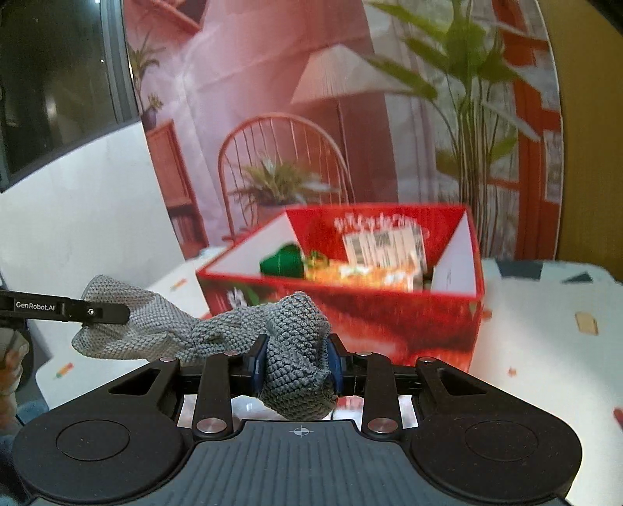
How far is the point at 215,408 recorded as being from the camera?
0.063 m

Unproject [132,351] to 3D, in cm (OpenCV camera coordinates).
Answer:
(-14.9, 7.1, 22.5)

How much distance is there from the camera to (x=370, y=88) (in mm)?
514

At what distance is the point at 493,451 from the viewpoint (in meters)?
0.041

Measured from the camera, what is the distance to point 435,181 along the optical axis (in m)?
0.557

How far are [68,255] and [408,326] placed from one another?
1.382 meters

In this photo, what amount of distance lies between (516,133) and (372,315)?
0.510 m

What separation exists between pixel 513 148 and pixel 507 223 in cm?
16.3

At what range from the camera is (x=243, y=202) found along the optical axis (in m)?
0.839

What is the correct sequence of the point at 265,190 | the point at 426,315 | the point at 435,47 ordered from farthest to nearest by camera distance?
the point at 265,190 > the point at 435,47 > the point at 426,315

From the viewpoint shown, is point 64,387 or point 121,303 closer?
point 121,303

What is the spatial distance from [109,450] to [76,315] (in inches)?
8.47

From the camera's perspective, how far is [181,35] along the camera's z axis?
61.3 cm

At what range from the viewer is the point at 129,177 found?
1058 millimetres

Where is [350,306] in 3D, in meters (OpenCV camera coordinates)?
(0.044, 0.029, 0.246)

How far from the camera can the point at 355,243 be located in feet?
1.520

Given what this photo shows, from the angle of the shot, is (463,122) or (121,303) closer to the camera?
(121,303)

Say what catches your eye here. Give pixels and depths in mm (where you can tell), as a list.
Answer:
- cloth (164, 327)
- open box (351, 304): 245 mm
